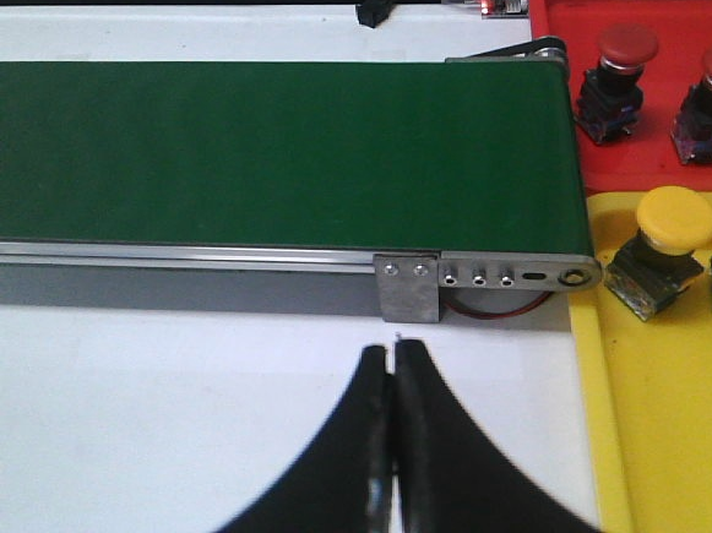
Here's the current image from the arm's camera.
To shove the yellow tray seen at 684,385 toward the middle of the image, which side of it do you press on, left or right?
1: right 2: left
1
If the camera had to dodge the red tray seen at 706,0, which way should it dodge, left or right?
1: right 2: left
2
